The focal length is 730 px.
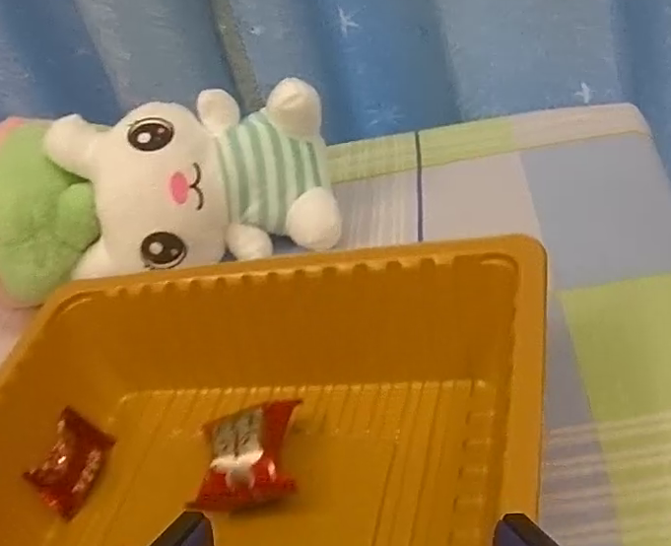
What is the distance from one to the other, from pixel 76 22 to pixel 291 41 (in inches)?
9.66

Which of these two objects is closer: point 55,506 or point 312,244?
point 55,506

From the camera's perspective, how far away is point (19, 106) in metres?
0.727

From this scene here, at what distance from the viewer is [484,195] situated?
49.3 cm

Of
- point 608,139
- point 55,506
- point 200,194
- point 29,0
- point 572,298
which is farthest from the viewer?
point 29,0

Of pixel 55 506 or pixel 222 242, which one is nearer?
pixel 55 506

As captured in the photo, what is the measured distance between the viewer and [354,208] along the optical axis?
20.58 inches

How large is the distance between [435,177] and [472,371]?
0.214 m

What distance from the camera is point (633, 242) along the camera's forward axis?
0.407m

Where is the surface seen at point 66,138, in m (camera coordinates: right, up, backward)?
(-0.181, 0.094, -0.472)

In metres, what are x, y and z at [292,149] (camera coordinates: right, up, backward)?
(-0.029, 0.082, -0.485)

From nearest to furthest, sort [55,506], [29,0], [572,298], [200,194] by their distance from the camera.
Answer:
[55,506], [572,298], [200,194], [29,0]

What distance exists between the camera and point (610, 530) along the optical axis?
267 mm

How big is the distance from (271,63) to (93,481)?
0.408 m

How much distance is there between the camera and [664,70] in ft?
2.089

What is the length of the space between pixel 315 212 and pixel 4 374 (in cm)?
21.7

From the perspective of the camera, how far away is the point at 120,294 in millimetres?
393

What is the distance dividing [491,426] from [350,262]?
100 mm

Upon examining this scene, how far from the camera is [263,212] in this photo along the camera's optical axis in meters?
0.481

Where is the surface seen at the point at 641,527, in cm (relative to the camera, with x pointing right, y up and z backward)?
(12.2, -9.9, -26.4)

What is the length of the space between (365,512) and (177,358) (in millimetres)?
145

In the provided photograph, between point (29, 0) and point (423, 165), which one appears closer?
point (423, 165)

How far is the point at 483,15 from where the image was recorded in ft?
1.922
